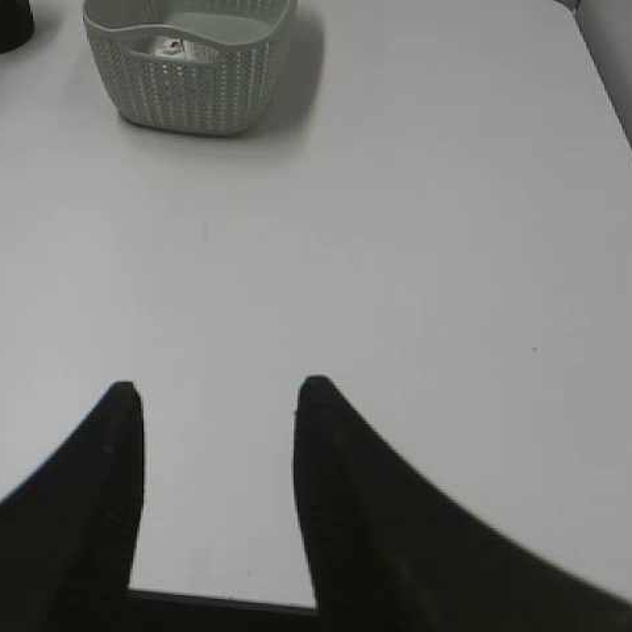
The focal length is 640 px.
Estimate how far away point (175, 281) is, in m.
0.425
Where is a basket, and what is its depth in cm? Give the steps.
Position in the image: (192, 66)
Endpoints: (98, 67), (282, 67)
Size in pixels = 282 − 98 = 184 px
True size ≈ 13.7 cm
Depth = focal length × true size ÷ size in pixels = 640 × 13.7 ÷ 184 = 47.7 cm
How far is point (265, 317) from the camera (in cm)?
40.6
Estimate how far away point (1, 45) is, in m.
0.579
